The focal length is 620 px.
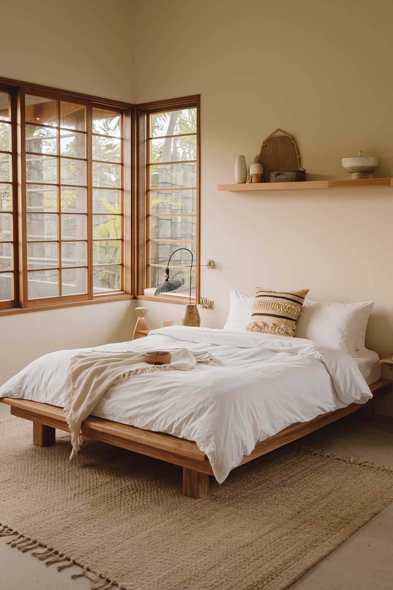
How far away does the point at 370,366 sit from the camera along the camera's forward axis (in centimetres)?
441

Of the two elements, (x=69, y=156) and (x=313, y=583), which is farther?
(x=69, y=156)

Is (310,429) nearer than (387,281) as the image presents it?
Yes

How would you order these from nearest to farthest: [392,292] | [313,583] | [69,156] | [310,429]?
[313,583] → [310,429] → [392,292] → [69,156]

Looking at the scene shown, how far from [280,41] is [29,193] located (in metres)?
2.40

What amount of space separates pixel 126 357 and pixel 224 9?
10.7ft

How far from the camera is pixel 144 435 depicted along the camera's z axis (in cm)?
325

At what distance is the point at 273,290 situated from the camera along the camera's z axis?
16.9 feet

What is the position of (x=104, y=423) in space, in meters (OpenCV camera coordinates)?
(-0.52, 0.72, 3.46)

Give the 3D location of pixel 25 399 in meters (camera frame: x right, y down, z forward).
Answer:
(-1.09, 0.66, 3.92)

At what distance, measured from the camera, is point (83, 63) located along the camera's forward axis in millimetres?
5492

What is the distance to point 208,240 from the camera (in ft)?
18.4

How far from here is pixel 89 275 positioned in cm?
574

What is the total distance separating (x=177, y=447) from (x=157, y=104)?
3799 mm

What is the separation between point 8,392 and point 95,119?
2904 mm

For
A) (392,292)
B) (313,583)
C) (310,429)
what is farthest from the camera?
(392,292)

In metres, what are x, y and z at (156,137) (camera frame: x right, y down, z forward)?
(-0.39, -1.53, 6.02)

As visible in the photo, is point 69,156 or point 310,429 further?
point 69,156

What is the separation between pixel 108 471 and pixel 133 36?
4275 millimetres

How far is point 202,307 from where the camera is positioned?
5707 millimetres

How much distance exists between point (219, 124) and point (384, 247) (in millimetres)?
1867

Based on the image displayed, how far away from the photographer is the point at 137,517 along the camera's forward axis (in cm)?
297

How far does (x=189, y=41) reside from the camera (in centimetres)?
557
